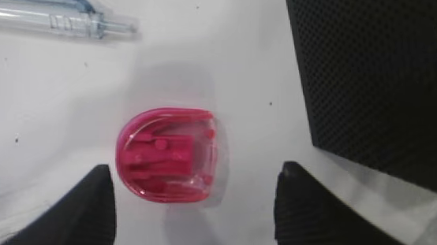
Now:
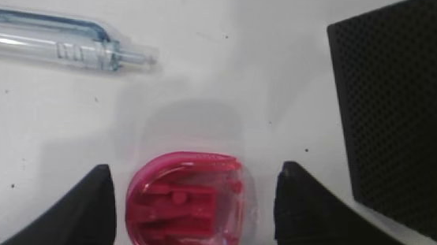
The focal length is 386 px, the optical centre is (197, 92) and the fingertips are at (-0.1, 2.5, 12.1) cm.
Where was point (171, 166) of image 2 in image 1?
[153, 118]
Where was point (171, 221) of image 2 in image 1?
[155, 164]
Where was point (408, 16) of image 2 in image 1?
out of view
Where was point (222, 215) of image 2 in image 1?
[198, 158]
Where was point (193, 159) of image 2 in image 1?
[172, 112]
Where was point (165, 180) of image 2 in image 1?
[148, 130]
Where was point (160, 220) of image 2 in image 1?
[145, 163]
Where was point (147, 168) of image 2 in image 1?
[133, 122]
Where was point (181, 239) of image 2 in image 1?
[164, 179]
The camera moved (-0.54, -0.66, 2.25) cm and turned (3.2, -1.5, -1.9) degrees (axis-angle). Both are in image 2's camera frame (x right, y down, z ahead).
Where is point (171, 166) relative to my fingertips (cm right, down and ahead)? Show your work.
In image 1: (153, 118)
Lens distortion: small
With the camera's turn undone = (153, 118) rotated by (-3.2, 1.5, 1.9) degrees = (162, 138)
Disparity in y = 138 − 166 = -28 px
Pixels from centre = 138 − 92 = 46 px
Depth = (focal length × move down − pixels from centre × move ahead) / disparity = (386 × (-0.66) − 46 × 2.25) / (-28) = (-254.76 − 103.5) / (-28) = -358.26 / (-28) = 12.8 cm
Right of the camera = (x − centre x) × depth / focal length = (171 − 197) × 12.8 / 386 = -0.9 cm
Down from the camera = (y − centre y) × depth / focal length = (166 − 92) × 12.8 / 386 = 2.5 cm
Offset = (right, down, depth) − fingertips = (-0.9, 2.5, 12.8) − (-0.1, 2.5, 12.1) = (-0.8, 0.0, 0.7) cm
Would the fingertips close on that exact spot? maybe
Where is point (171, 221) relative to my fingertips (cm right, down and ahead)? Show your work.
In image 1: (155, 164)
Lens distortion: small
With the camera's turn undone = (155, 164) rotated by (-3.2, 1.5, 1.9) degrees = (162, 185)
Disparity in y = 185 − 221 = -36 px
Pixels from centre = 185 − 92 = 93 px
Depth = (focal length × move down − pixels from centre × move ahead) / disparity = (386 × (-0.66) − 93 × 2.25) / (-36) = (-254.76 − 209.25) / (-36) = -464.01 / (-36) = 12.9 cm
Right of the camera = (x − centre x) × depth / focal length = (171 − 197) × 12.9 / 386 = -0.9 cm
Down from the camera = (y − centre y) × depth / focal length = (221 − 92) × 12.9 / 386 = 4.3 cm
Offset = (right, down, depth) − fingertips = (-0.9, 4.3, 12.9) − (-0.1, 2.5, 12.1) = (-0.8, 1.8, 0.8) cm
Would the fingertips close on that exact spot? no
